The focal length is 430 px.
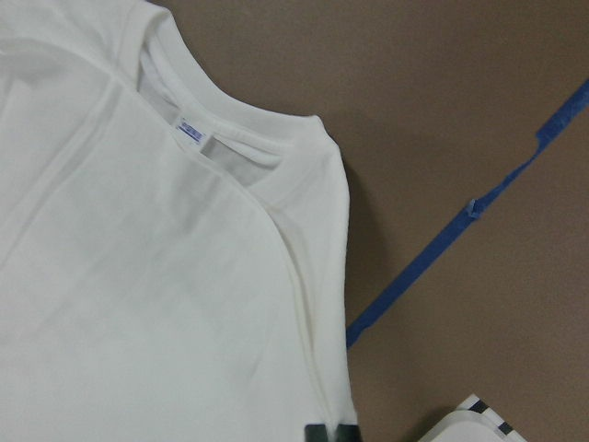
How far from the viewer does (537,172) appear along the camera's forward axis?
0.825 ft

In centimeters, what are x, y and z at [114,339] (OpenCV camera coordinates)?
(-13.6, 9.0, 31.8)

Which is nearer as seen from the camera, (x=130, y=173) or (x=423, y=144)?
(x=423, y=144)

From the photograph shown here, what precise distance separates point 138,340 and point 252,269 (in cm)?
10.7

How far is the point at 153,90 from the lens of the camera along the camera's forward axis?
30.8 cm

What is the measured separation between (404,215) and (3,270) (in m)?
0.31

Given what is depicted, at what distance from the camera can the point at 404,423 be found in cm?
27.9

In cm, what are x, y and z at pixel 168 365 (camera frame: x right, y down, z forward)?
(-9.1, 10.5, 30.6)

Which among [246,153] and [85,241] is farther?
[85,241]

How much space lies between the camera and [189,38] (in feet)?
1.00

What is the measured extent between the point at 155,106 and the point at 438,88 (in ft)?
0.64

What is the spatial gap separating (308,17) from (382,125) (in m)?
0.09

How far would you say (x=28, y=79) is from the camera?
317mm

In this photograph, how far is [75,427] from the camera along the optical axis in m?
0.33

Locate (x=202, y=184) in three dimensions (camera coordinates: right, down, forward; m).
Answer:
(-0.064, -0.024, 0.291)

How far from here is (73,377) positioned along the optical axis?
32.9cm

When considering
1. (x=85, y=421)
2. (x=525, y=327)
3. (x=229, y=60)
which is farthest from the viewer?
(x=85, y=421)

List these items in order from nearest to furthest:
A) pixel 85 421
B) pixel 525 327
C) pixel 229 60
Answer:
pixel 525 327 → pixel 229 60 → pixel 85 421

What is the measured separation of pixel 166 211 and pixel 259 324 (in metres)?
0.10

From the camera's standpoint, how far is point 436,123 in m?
0.27

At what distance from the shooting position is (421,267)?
27.1cm

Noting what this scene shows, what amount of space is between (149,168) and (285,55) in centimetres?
12.3
